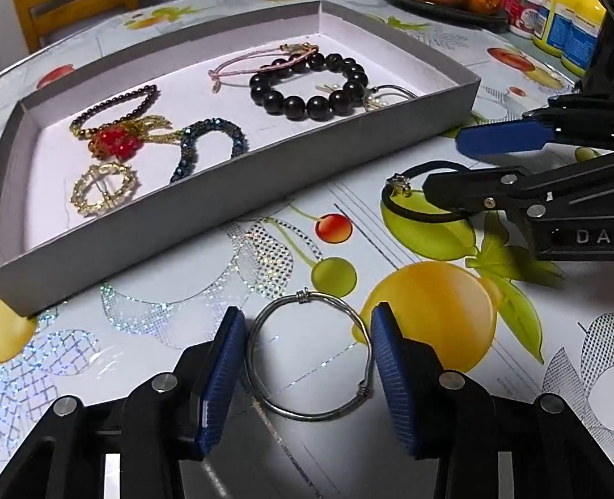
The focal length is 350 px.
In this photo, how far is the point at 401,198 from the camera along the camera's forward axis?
0.173 meters

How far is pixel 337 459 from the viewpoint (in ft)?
0.336

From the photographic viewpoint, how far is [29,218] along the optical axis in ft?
0.531

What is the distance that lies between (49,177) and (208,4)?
0.384 meters

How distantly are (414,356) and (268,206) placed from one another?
104 mm

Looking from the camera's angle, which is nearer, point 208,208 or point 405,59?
point 208,208

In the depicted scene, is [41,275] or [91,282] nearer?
[41,275]

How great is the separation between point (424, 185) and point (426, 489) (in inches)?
5.37

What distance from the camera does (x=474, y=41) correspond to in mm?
332

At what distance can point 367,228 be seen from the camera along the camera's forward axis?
0.161 meters

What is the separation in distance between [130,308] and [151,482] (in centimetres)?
10.0

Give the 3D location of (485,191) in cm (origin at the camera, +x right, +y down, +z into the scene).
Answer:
(7.6, -2.4, 13.4)

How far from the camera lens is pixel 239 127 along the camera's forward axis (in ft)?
0.641

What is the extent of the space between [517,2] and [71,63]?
61.7 cm

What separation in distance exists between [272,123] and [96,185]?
114 millimetres

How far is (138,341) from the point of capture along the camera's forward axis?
12.7 centimetres

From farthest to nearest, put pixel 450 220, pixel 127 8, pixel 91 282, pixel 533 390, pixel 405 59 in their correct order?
pixel 127 8 > pixel 405 59 > pixel 450 220 > pixel 91 282 > pixel 533 390

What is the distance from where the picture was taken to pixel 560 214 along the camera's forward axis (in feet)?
0.303

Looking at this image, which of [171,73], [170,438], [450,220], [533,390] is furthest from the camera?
[171,73]

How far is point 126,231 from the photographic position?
0.128 m

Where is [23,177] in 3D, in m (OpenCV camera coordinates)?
(-0.196, -0.046, 0.178)

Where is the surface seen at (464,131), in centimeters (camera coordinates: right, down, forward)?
(9.3, -6.8, 18.2)

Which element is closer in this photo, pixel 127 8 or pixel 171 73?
pixel 171 73
